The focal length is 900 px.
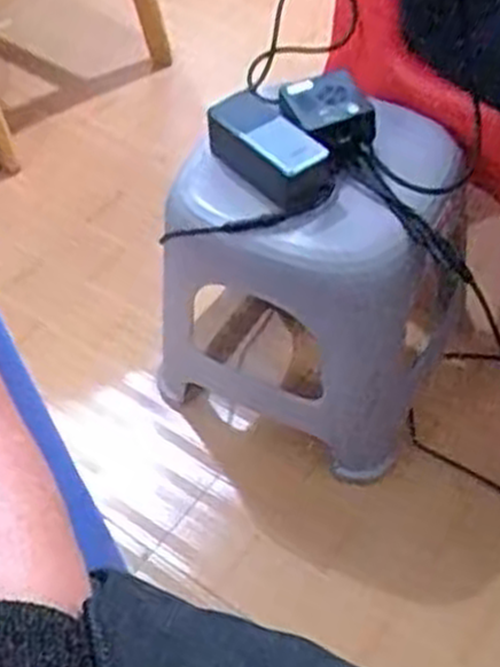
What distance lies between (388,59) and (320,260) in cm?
38.8

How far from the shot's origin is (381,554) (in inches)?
39.75

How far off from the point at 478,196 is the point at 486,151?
0.142m

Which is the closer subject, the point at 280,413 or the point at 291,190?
the point at 291,190

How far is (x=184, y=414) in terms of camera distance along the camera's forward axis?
3.732ft

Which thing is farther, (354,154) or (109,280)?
(109,280)

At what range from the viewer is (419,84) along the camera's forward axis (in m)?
1.119

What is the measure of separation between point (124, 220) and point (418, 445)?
0.590 metres

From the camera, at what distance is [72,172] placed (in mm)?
1525

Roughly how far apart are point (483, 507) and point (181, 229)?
0.458 metres

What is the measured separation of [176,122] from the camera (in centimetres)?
171.0

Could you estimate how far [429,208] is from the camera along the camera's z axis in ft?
2.994

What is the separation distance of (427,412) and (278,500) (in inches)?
8.21

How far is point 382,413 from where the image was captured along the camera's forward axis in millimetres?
1002

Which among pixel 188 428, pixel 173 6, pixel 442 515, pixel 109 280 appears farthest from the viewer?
pixel 173 6

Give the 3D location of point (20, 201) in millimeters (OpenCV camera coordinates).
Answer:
(-368, -211, 1465)

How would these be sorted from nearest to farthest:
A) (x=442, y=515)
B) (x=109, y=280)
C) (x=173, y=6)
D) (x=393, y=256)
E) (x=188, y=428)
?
(x=393, y=256)
(x=442, y=515)
(x=188, y=428)
(x=109, y=280)
(x=173, y=6)

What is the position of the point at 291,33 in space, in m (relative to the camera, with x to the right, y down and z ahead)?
(0.061, -0.432, 1.330)

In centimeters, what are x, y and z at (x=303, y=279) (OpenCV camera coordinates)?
(5.3, -5.4, 90.2)

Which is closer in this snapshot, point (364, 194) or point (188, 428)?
point (364, 194)

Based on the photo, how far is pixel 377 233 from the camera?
2.966 ft

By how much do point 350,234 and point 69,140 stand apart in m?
0.852

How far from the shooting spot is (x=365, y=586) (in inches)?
38.44
